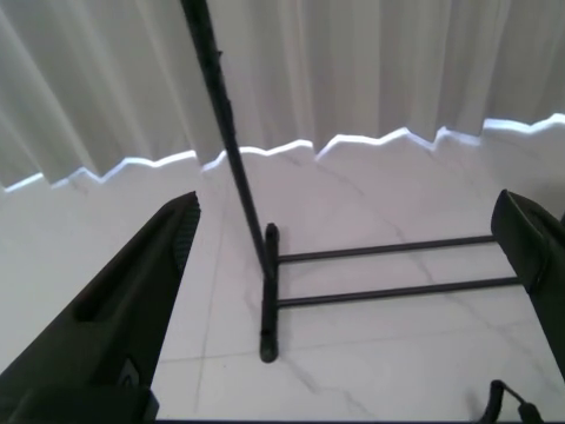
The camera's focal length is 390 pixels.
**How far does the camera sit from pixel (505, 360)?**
Maybe 76.1 centimetres.

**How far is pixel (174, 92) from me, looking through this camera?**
Its depth is about 128.4 centimetres.

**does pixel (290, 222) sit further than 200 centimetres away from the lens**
no

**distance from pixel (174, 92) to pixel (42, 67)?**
approx 40.1 centimetres

